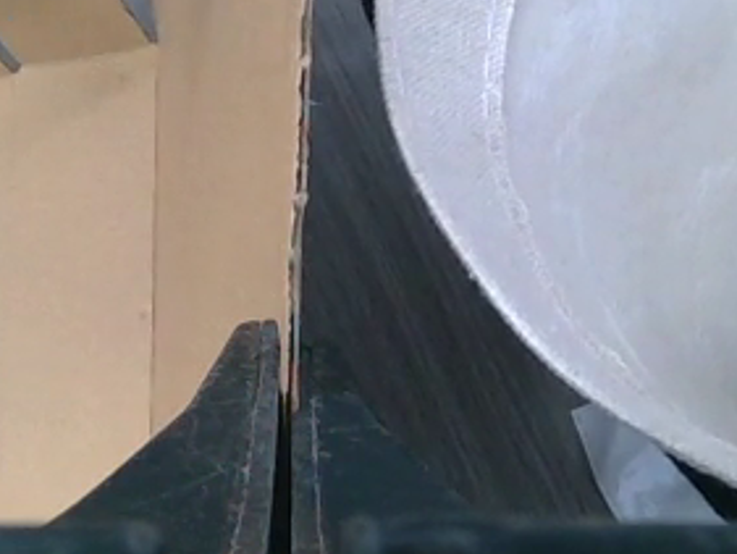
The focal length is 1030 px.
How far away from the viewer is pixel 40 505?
333 millimetres

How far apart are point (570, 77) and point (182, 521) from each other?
0.357 ft

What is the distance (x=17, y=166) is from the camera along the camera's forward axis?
34.9 centimetres

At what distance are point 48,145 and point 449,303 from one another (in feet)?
0.489

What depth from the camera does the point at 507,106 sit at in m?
0.154

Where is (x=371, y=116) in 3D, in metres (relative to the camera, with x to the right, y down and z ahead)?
(0.001, -0.058, 0.367)

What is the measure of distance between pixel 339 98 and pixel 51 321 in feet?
0.421

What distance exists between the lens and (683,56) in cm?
18.4

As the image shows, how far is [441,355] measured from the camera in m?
0.345

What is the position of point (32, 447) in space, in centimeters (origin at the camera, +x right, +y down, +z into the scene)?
(-11.1, 5.6, 33.5)

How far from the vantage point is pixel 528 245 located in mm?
145

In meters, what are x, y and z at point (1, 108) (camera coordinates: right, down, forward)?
(-0.129, -0.059, 0.352)

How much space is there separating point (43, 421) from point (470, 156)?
0.780 ft

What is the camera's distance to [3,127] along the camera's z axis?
35.1cm

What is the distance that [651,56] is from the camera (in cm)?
17.8

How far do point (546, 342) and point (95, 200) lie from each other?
0.255 m

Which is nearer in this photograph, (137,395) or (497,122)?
(497,122)

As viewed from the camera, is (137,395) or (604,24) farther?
(137,395)

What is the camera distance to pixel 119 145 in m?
0.353

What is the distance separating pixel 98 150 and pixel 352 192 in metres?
0.090
